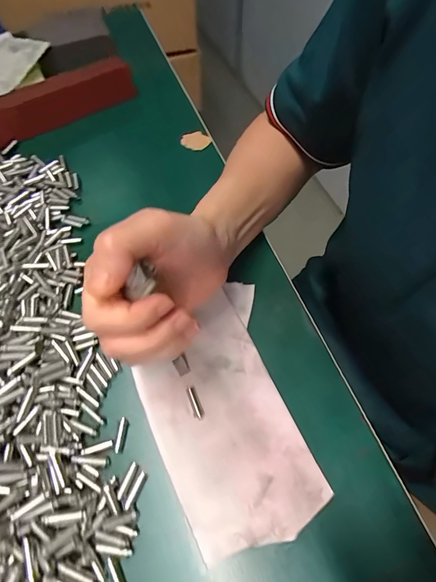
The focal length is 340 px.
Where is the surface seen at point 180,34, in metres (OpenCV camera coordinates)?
(-0.101, -0.682, 0.904)

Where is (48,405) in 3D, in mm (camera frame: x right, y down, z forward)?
(-111, 75, 223)

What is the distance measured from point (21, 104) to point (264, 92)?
1361mm

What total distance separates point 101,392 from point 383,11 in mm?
284

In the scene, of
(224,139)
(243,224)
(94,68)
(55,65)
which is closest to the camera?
(243,224)

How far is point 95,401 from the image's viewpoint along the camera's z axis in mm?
232

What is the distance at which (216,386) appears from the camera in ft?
0.78

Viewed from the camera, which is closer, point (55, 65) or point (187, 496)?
point (187, 496)

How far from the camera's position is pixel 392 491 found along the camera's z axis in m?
0.20

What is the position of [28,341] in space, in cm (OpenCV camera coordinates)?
(-13.3, 3.6, 23.8)

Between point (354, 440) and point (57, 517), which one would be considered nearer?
point (57, 517)

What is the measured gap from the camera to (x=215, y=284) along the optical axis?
22.2 cm

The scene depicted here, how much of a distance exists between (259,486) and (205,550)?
4.5 cm

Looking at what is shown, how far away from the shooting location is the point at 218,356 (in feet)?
0.82

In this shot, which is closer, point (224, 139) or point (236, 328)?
point (236, 328)

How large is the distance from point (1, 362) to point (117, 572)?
0.14m

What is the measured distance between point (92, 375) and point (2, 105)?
0.30m

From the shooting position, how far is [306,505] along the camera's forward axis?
7.97 inches

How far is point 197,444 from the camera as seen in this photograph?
0.22 meters

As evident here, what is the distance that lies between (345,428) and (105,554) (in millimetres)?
163

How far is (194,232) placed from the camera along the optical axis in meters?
0.18

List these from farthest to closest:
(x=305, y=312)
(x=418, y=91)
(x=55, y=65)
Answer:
(x=55, y=65), (x=305, y=312), (x=418, y=91)

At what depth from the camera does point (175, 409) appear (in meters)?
0.23
